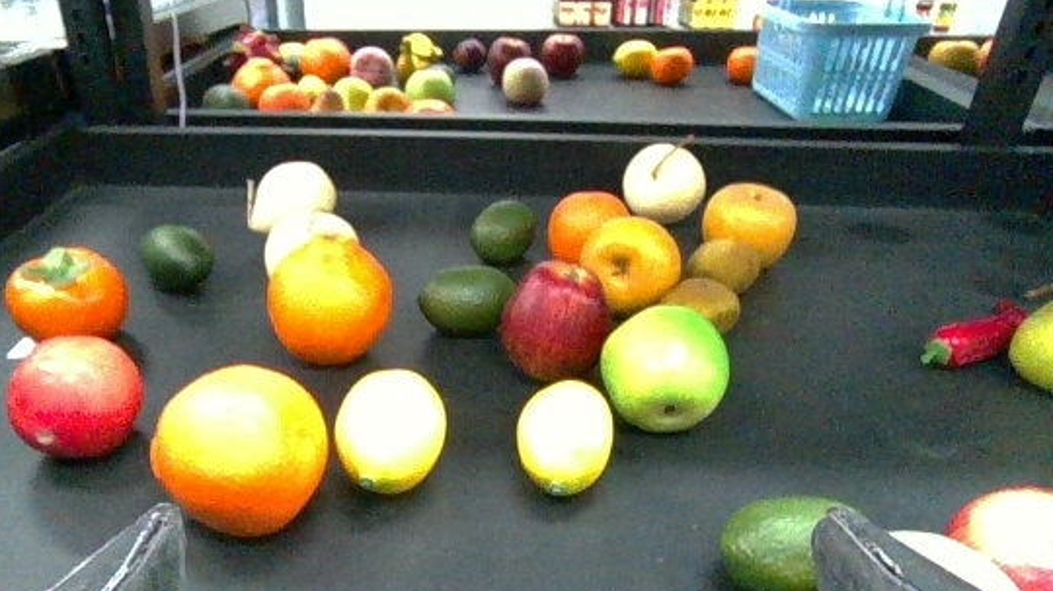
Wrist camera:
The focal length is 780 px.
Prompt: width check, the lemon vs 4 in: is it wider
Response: no

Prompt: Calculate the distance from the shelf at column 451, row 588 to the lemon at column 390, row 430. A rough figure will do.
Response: Approximately 4 in.

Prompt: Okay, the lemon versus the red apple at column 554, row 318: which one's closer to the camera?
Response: The lemon is closer to the camera.

